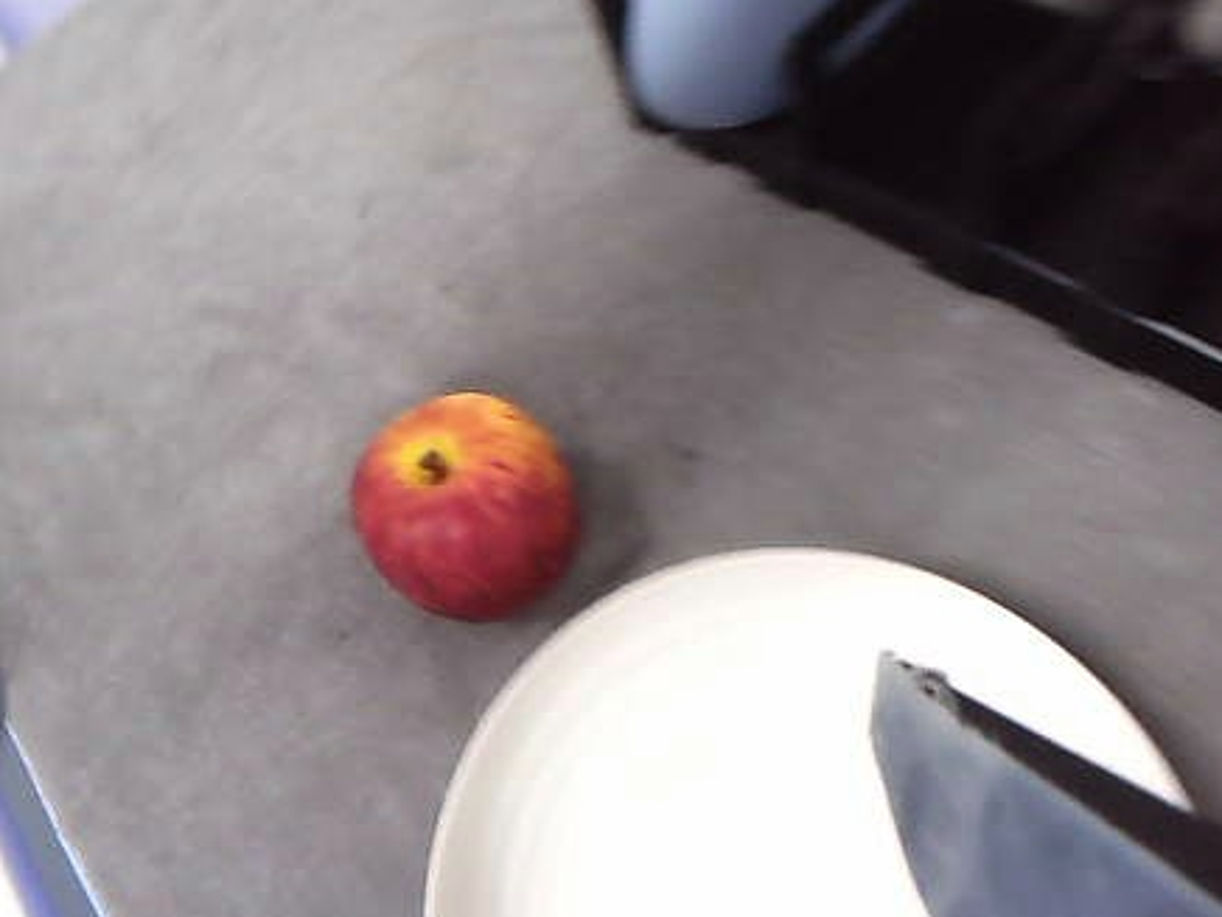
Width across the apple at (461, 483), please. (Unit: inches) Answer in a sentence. The apple at (461, 483) is roughly 2.8 in across.
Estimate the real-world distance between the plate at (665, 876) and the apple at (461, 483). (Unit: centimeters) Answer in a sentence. The vector from the plate at (665, 876) to the apple at (461, 483) has a length of 13.1 cm.
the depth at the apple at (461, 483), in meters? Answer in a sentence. The apple at (461, 483) has a depth from the camera of 0.397 m.
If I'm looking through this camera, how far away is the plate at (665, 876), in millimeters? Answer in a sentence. Relative to the camera, the plate at (665, 876) sits at a depth of 367 mm.
